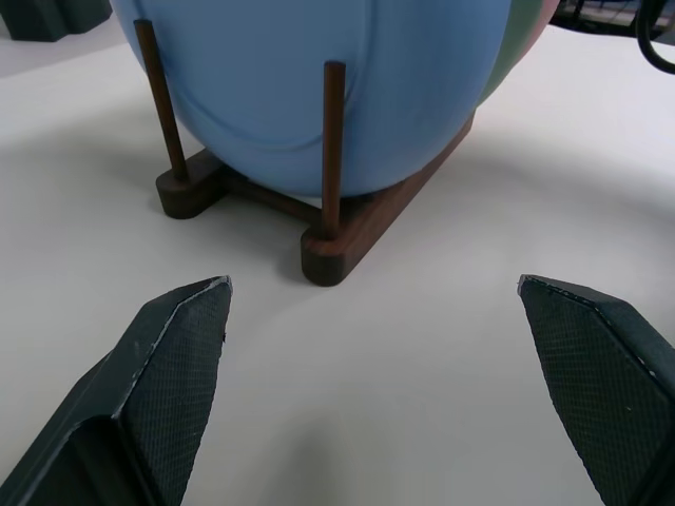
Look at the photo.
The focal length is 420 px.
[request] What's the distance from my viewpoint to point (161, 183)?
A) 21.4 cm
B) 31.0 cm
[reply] A
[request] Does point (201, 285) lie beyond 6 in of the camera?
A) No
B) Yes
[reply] A
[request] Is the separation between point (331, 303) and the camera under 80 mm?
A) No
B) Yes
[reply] A
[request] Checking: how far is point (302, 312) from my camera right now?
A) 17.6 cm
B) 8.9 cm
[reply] A
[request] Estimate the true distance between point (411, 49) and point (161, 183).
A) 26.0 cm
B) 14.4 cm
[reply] B
